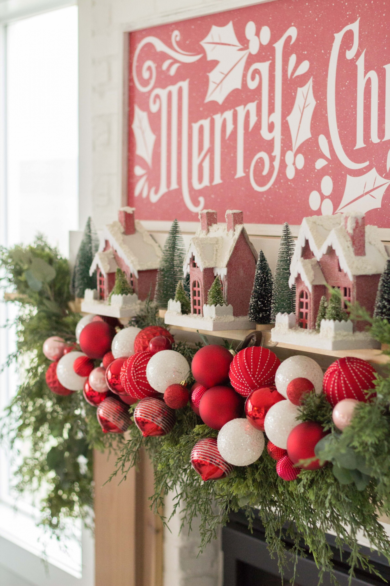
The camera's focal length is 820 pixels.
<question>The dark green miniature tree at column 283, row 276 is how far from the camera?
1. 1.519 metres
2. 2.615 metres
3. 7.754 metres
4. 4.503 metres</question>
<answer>1.</answer>
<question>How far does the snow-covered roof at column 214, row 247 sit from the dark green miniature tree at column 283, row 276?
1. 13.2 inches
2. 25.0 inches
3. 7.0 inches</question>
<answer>3.</answer>
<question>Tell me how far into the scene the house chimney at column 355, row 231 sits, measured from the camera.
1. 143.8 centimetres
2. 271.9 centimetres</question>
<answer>1.</answer>
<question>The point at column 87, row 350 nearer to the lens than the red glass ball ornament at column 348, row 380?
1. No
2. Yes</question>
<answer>1.</answer>
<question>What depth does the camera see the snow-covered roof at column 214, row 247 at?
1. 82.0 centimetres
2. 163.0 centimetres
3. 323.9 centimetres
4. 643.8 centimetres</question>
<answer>2.</answer>
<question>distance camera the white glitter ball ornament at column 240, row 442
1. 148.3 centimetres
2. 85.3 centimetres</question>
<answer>1.</answer>
